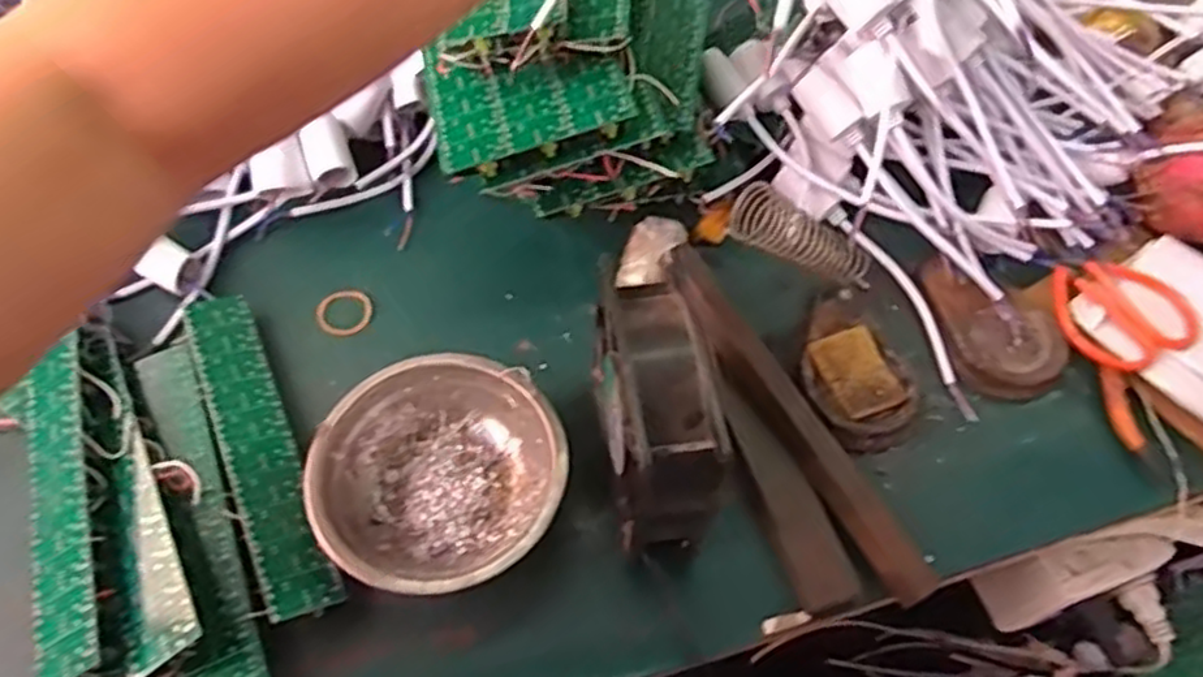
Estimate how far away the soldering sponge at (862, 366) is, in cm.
49.4
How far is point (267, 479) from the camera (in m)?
0.446
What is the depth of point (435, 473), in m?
0.418
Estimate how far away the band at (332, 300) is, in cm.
51.6
